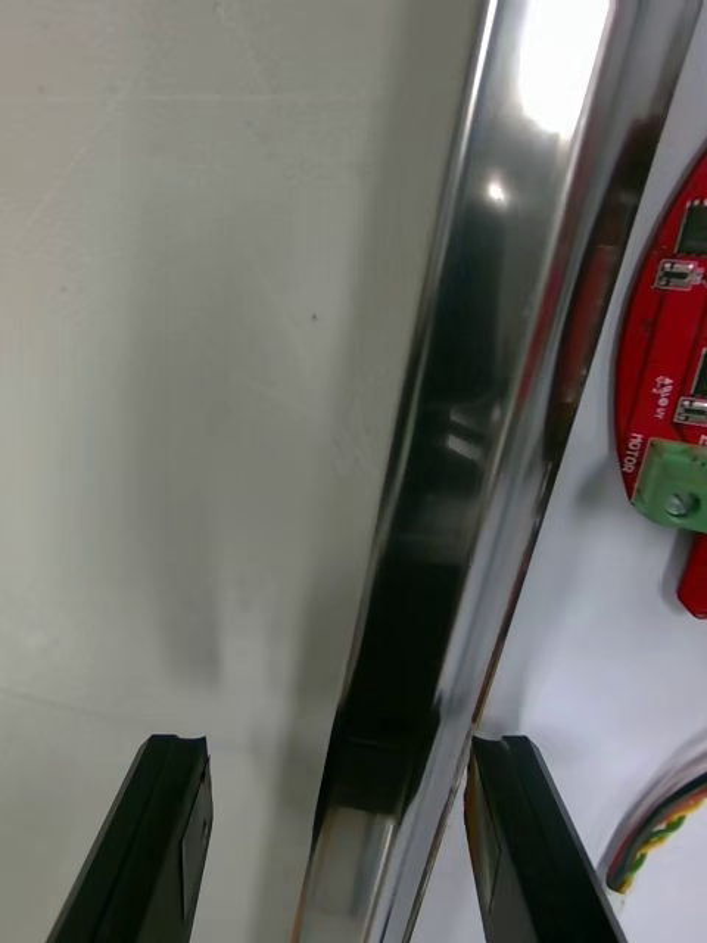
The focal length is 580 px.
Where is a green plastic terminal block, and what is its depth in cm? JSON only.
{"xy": [669, 482], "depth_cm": 7.6}
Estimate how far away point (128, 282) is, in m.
0.091
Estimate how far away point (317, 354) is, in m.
0.090
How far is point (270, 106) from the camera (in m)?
0.080
